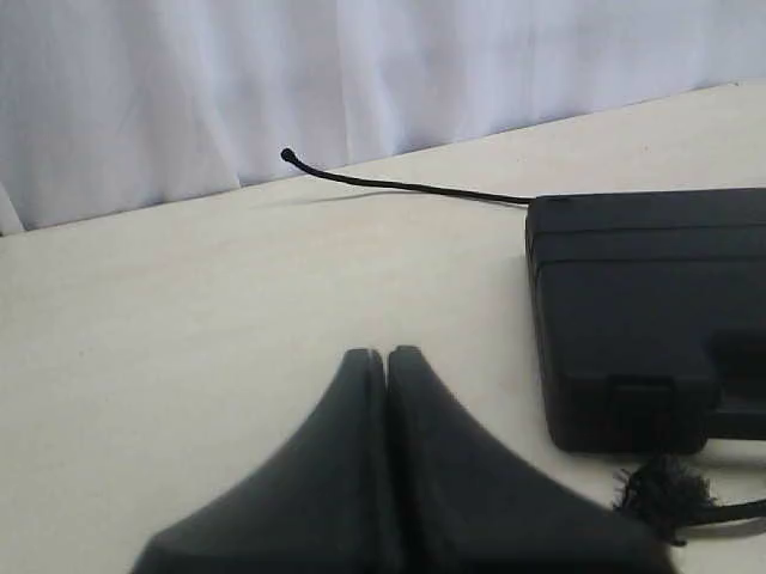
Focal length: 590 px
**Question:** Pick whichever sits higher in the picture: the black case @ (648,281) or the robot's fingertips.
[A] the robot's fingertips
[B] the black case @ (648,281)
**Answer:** [B] the black case @ (648,281)

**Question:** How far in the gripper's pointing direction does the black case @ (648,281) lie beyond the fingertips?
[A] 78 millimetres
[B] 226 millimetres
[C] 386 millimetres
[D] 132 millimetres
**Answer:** [B] 226 millimetres

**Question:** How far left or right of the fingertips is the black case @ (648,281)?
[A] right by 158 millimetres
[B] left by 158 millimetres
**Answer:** [A] right by 158 millimetres

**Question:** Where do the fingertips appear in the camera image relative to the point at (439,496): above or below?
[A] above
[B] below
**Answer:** [A] above

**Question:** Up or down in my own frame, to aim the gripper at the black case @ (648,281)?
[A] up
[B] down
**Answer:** [B] down

